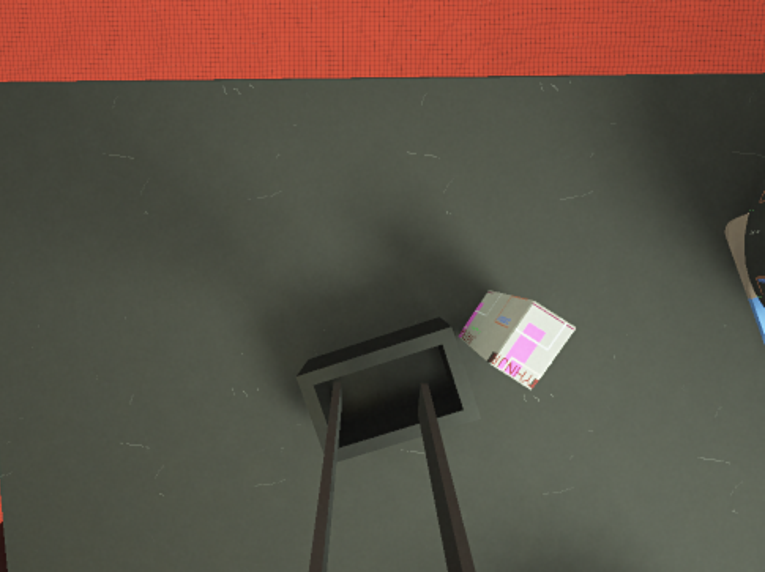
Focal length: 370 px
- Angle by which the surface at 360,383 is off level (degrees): 0 degrees
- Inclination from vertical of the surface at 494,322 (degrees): 0 degrees
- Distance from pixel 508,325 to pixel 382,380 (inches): 3.8 in
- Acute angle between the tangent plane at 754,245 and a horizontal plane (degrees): 79 degrees
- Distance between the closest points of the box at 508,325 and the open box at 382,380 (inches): 0.3 in
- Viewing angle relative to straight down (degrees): 3 degrees
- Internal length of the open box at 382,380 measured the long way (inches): 3.1 in
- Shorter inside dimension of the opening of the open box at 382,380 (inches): 1.6 in
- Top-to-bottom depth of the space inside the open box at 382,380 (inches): 1.3 in
